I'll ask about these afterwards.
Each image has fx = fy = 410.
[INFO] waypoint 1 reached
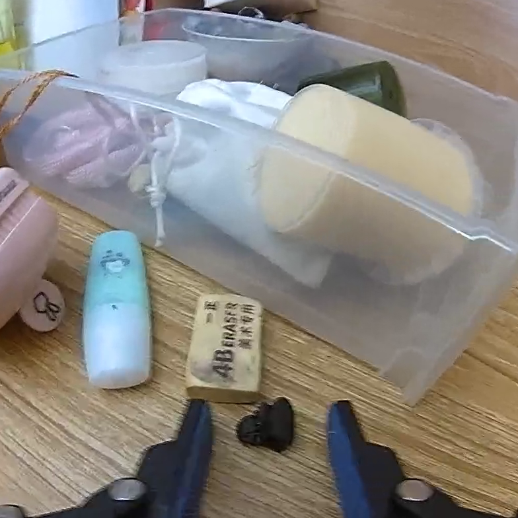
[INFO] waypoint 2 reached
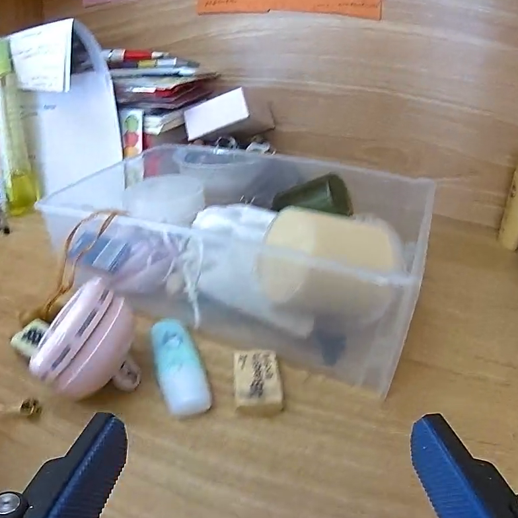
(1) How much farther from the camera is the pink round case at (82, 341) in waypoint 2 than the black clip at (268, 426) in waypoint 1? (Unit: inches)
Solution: 2.1 inches
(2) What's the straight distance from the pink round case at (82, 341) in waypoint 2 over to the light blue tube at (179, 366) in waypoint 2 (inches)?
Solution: 2.3 inches
